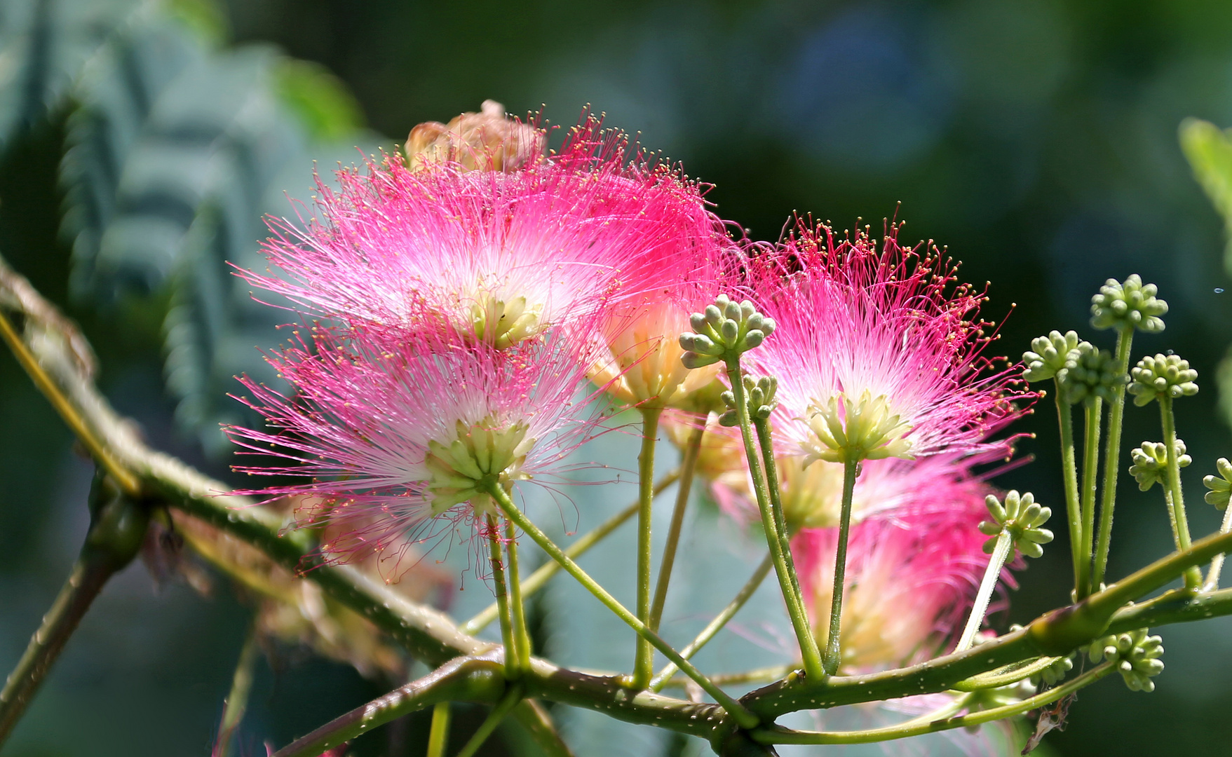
the green flower head base at x=476, y=464 grip opening	0.011 m.
the green flower stalk at x=1125, y=322 major axis length	0.031 m.
the green stem at x=937, y=721 end-to-end length	0.039 m.
the pink flower puff at x=491, y=240 len	0.060 m.
less depth (the green flower stalk at x=1125, y=322 vs the pink flower puff at x=491, y=240)	The green flower stalk.
